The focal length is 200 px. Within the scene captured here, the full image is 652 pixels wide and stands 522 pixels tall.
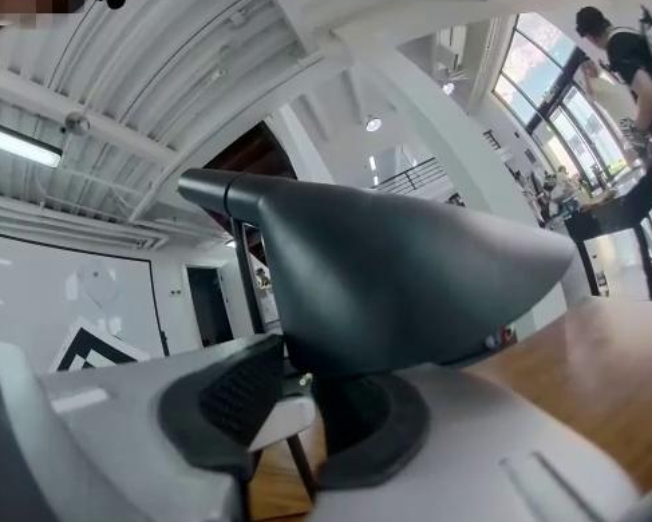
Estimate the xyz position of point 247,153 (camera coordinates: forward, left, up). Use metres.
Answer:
(1.820, 0.809, 1.122)

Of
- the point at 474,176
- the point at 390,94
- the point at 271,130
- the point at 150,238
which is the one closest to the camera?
the point at 474,176

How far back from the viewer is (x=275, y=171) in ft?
6.845

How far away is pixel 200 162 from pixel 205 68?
0.885 meters

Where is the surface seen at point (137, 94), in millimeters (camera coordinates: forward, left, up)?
(860, 1470, 1303)

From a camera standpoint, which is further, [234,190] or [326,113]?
[326,113]

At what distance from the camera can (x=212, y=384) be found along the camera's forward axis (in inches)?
2.44

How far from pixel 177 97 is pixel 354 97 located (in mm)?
5293

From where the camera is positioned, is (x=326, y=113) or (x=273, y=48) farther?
(x=326, y=113)

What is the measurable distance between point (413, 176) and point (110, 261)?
7.772m

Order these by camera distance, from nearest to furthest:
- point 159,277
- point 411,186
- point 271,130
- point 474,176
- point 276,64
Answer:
1. point 474,176
2. point 276,64
3. point 271,130
4. point 159,277
5. point 411,186

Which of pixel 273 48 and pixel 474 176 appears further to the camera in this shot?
pixel 273 48

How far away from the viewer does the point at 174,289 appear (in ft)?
9.063

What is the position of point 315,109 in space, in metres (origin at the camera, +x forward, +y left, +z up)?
(4.663, 0.192, 4.160)

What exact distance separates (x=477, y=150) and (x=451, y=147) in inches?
4.99

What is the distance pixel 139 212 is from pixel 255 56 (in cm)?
205.9

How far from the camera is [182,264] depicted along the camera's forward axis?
10.020ft

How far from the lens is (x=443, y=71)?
3.831m

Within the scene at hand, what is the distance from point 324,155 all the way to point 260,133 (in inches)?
188.74

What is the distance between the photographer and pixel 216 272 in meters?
3.831

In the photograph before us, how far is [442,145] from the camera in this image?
0.903 meters

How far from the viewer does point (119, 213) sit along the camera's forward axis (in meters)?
1.874

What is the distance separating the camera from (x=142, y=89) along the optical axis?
84.9cm
